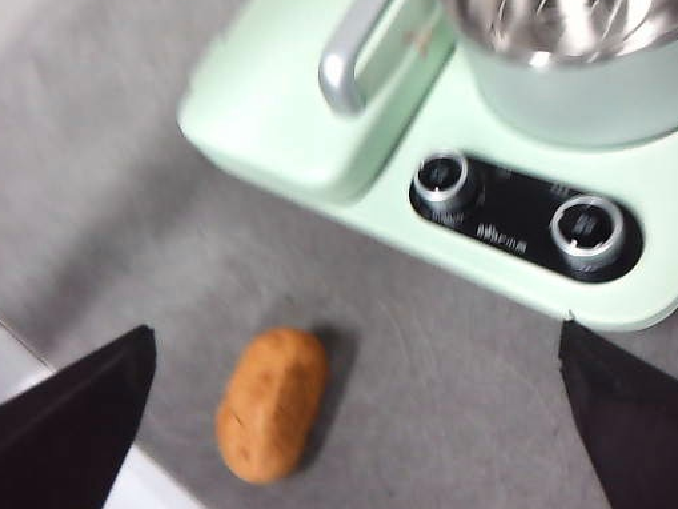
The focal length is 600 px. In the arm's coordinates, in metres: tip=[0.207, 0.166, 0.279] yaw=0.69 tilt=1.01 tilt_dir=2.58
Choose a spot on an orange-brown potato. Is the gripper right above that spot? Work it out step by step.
Orange-brown potato: at (273, 393)
Spot straight below the gripper: (571, 487)
Offset right in the image ≈ -0.153 m
Offset up in the image ≈ 0.051 m
Image right, in the arm's axes = (cos(yaw), sin(yaw)) = (cos(0.69), sin(0.69)) = (0.771, 0.637)
Image up, in the arm's axes = (-sin(yaw), cos(yaw)) = (-0.637, 0.771)
Move = offset right * image right + offset up * image up = -0.153 * (0.771, 0.637) + 0.051 * (-0.637, 0.771) = (-0.150, -0.058) m
Goal = tip + move = (0.207, 0.166) + (-0.150, -0.058) = (0.057, 0.108) m
Length of the move = sqrt((-0.150)^2 + (-0.058)^2) = 0.161 m
Lined up (within 0.02 m)? 0.161 >= 0.02, so no
